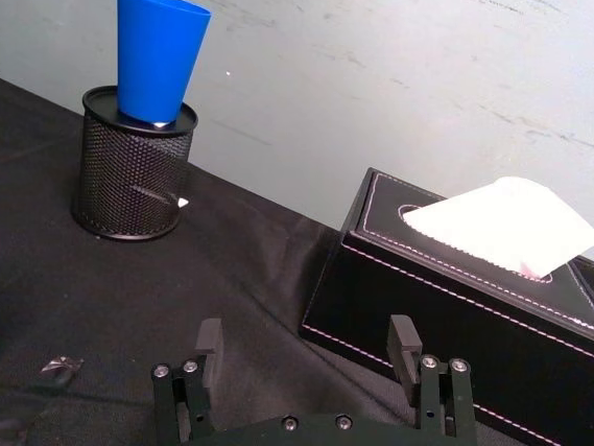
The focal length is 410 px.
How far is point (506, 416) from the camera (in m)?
0.270
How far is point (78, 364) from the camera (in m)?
0.228
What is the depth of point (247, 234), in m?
0.381
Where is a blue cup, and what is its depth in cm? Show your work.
Location: (162, 27)
Edges: (118, 47), (192, 69)
Size in the image = sqrt((192 - 118)^2 + (69 - 47)^2) = 77 px
True size: about 5.0 cm
Depth = focal length * true size / size in the image = 410 * 5.0 / 77 = 26.6 cm
